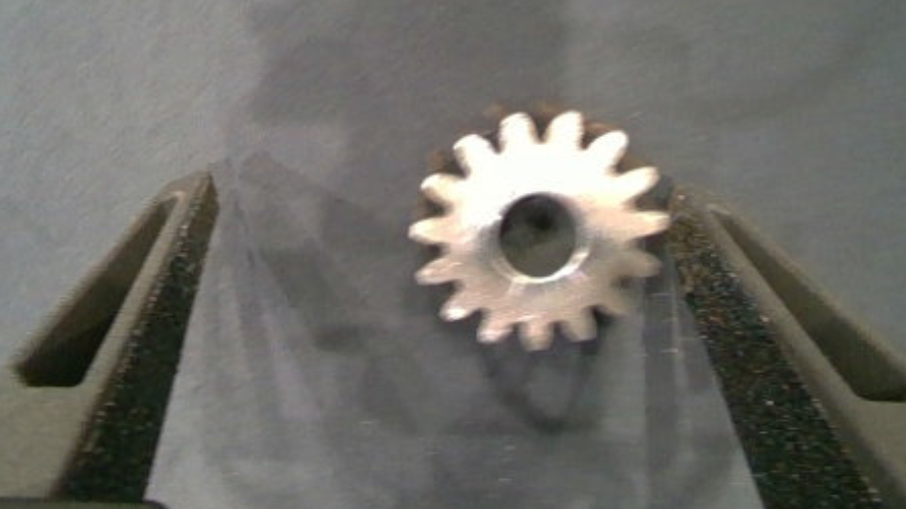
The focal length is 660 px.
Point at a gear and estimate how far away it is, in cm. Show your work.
Position in the image: (554, 174)
Opposite edges: (412, 236), (666, 226)
Apparent span = √((666 − 412)² + (236 − 226)²) = 254 px
Real span ≈ 4.6 cm
Distance from the camera = focal length × real span ÷ apparent span = 660 × 4.6 ÷ 254 = 12.0 cm
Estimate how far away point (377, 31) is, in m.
0.131
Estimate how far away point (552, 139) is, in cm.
11.7
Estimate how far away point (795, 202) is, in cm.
13.7
